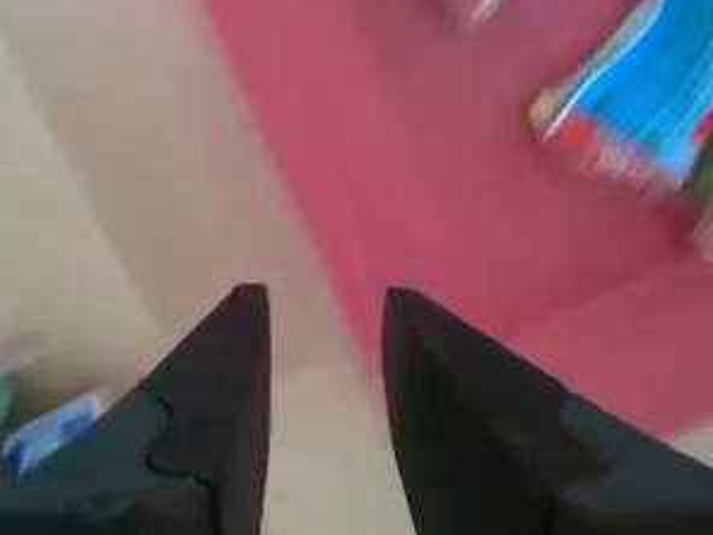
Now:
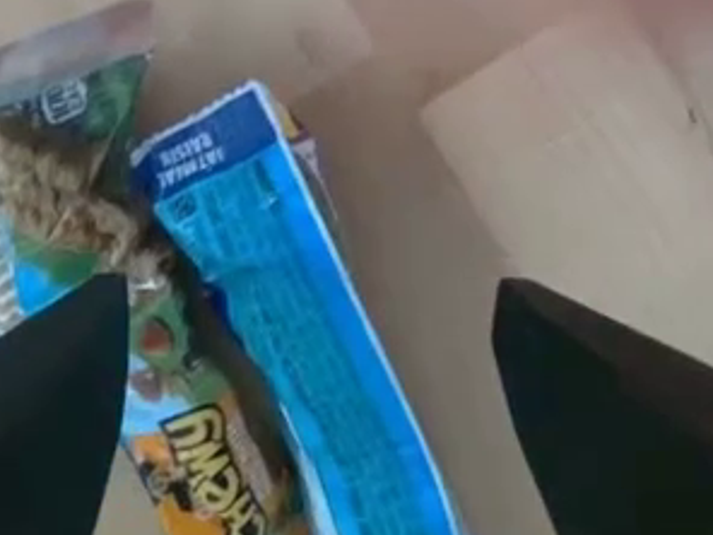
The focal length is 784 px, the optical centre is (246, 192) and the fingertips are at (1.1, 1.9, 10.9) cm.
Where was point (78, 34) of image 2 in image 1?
out of view
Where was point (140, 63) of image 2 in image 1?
[18, 377]
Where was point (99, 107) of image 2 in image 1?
out of view
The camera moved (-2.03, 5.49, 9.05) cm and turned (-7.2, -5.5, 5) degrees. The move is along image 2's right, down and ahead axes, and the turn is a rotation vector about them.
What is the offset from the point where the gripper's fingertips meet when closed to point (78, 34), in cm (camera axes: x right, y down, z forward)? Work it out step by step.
Same point in image 1: out of view, so can't triangulate
Estimated depth ~ 14.7 cm
Right of the camera = (x - centre x) * depth / focal length = (78 - 246) * 14.7 / 784 = -3.1 cm
Down from the camera = (y - centre y) * depth / focal length = (34 - 192) * 14.7 / 784 = -3.0 cm
From the fingertips = (right, down, depth) - fingertips = (-3.1, -3.0, 14.7) - (1.1, 1.9, 10.9) = (-4.2, -4.9, 3.8) cm
Between the fingers? no
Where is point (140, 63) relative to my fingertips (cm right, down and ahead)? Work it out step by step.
Same point in image 1: (18, 377)
Lens distortion: small
Corrected for the turn = (18, 377) rotated by (7.2, 5.5, -5) degrees = (114, 288)
Disparity in y = 288 - 63 = 225 px
Pixels from centre = 288 - 192 = 96 px
Depth = (focal length * move down - pixels from centre * move ahead) / disparity = (784 * 5.49 - 96 * 9.05) / 225 = (4304.16 - 868.8) / 225 = 3435.36 / 225 = 15.3 cm
Right of the camera = (x - centre x) * depth / focal length = (140 - 246) * 15.3 / 784 = -2.1 cm
Down from the camera = (y - centre y) * depth / focal length = (63 - 192) * 15.3 / 784 = -2.5 cm
From the fingertips = (right, down, depth) - fingertips = (-2.1, -2.5, 15.3) - (1.1, 1.9, 10.9) = (-3.2, -4.4, 4.4) cm
Between the fingers? no
